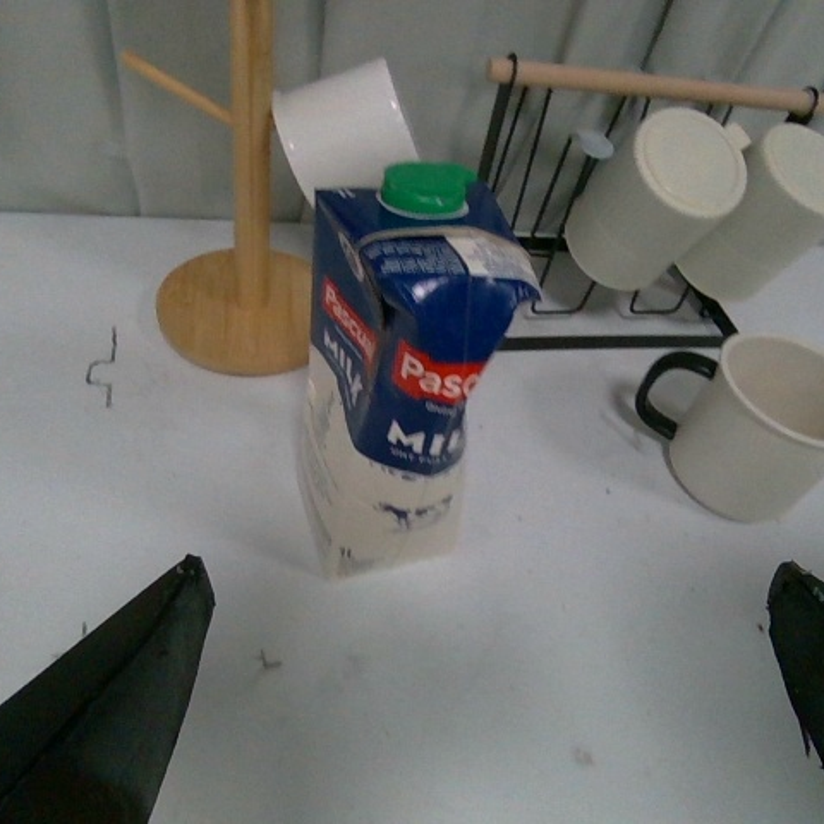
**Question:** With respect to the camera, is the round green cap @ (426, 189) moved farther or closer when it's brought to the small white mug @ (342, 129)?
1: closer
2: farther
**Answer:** 2

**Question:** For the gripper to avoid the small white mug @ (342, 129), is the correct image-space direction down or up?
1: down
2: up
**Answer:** 1

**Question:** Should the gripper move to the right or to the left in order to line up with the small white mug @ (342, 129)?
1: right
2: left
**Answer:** 2

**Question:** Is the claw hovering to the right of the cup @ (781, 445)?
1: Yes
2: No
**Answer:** 2

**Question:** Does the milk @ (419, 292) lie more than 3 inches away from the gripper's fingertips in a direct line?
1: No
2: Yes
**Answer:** 2

